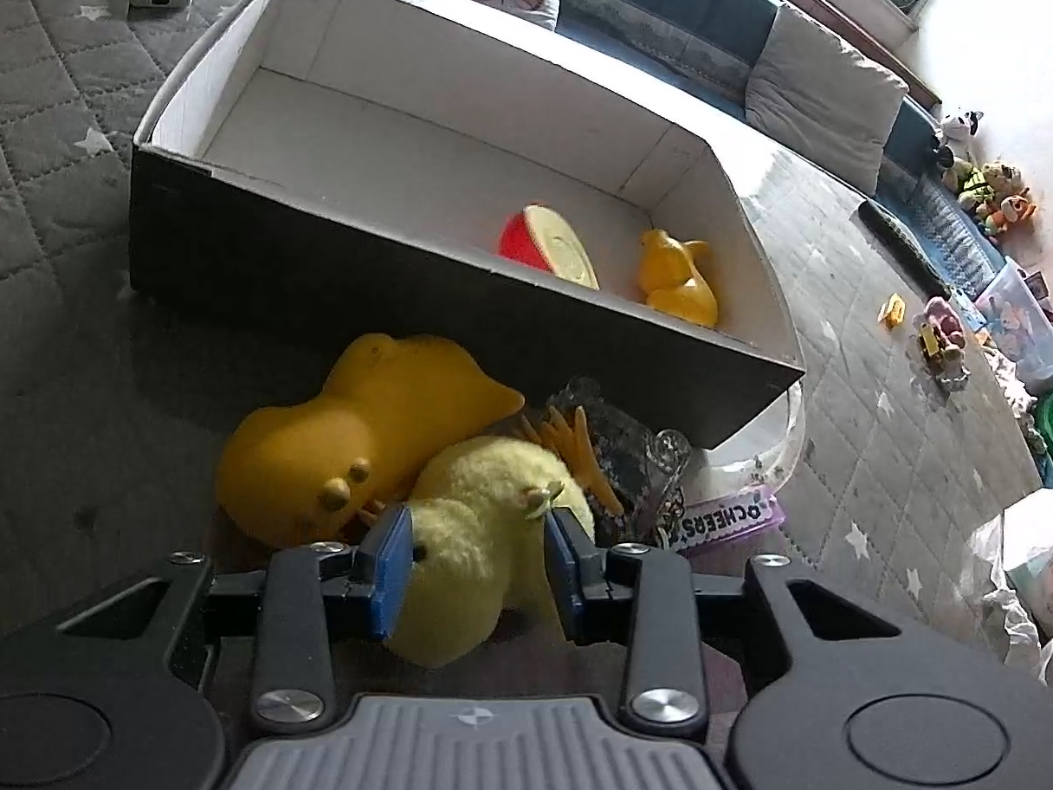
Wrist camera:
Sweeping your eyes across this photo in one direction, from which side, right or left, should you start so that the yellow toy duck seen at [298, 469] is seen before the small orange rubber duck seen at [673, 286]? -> left
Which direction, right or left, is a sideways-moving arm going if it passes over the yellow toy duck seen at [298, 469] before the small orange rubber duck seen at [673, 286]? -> right
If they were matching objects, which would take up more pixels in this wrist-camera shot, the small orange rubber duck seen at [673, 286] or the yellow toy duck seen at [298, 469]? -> the yellow toy duck
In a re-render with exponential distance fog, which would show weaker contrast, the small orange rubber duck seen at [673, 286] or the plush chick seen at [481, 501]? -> the small orange rubber duck
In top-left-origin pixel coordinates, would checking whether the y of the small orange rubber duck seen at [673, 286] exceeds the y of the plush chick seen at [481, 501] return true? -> no
